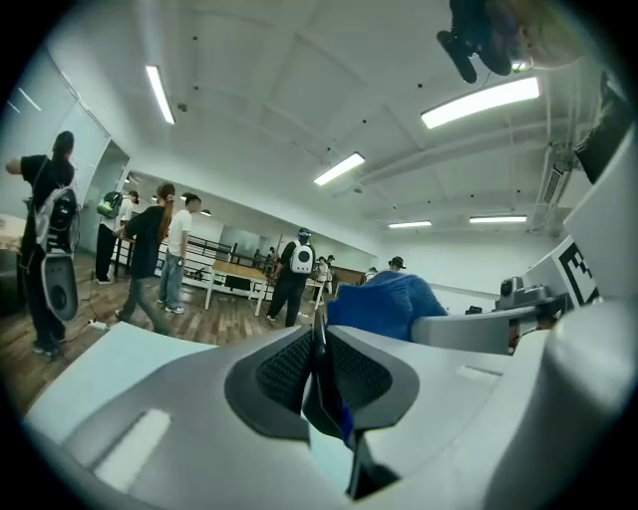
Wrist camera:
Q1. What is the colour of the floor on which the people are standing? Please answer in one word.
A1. Brown

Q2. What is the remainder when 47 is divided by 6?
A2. The remainder is 5.

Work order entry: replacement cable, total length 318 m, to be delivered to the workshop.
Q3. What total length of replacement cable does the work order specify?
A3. The work order specifies a total length of 318 m.

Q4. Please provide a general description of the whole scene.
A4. The photo shows a large indoor room viewed through a wide-angle lens, with a gripper in the foreground. Several people are standing or walking about, some of them carrying backpacks. Tables stand further back, and a crumpled blue item lies beyond the gripper.

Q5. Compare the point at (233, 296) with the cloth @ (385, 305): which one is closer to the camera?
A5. cloth @ (385, 305)

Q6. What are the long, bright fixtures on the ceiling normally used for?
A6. Lighting a room

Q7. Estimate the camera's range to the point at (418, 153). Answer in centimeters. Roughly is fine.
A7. 205

